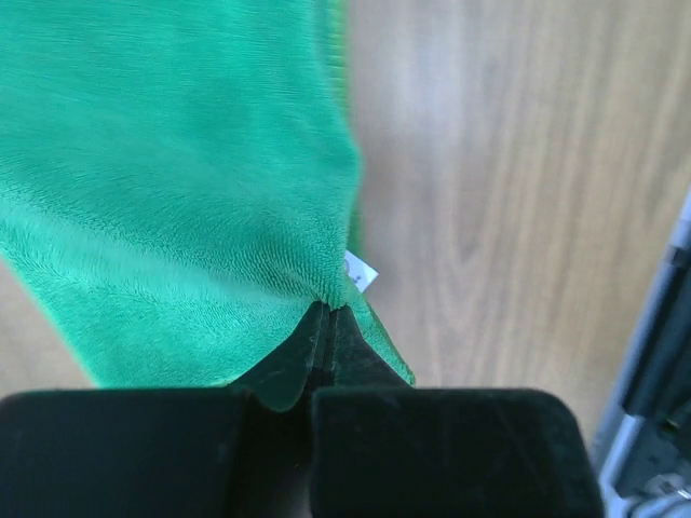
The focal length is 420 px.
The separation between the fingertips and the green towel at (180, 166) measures 7.8 cm.
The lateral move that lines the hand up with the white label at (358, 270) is 1.1 cm right.
